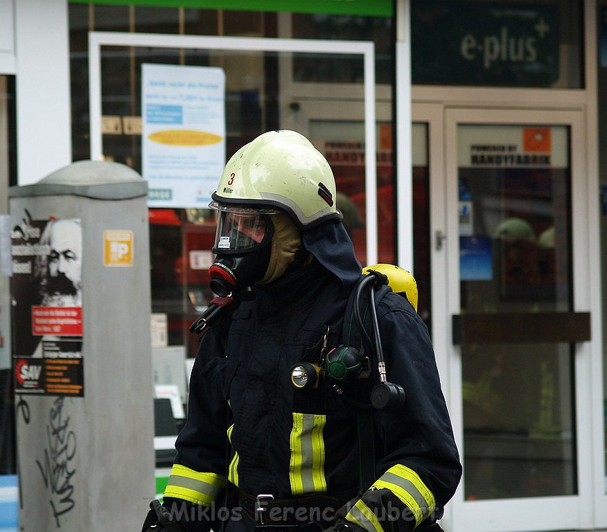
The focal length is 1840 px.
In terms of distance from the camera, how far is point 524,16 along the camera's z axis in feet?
41.3

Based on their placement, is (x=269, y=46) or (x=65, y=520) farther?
(x=269, y=46)

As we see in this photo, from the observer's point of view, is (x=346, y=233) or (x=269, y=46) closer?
(x=346, y=233)

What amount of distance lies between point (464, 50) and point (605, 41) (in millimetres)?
977

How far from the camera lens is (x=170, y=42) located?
10398mm

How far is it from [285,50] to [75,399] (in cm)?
299

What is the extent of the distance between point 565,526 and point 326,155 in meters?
3.28

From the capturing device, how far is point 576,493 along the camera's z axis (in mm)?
12680

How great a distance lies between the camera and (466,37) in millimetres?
12516

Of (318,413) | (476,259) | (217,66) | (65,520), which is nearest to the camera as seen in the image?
(318,413)

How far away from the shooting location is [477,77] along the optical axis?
1256 cm

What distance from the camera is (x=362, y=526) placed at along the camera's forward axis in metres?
4.22

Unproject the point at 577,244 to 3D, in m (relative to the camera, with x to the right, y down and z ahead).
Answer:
(1.89, -0.15, 12.67)

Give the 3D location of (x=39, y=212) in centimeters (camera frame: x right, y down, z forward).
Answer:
(-126, -26, 877)

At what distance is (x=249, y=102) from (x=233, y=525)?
19.5ft

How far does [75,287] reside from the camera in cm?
859

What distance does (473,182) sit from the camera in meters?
12.6

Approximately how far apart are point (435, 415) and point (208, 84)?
249 inches

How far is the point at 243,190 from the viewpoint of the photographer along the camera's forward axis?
4.86 m

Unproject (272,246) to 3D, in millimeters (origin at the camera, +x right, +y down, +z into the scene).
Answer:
(-81, -50, 4859)

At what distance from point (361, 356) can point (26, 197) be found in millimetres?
4695

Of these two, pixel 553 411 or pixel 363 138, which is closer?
pixel 363 138

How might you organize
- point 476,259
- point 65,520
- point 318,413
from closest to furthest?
point 318,413 → point 65,520 → point 476,259
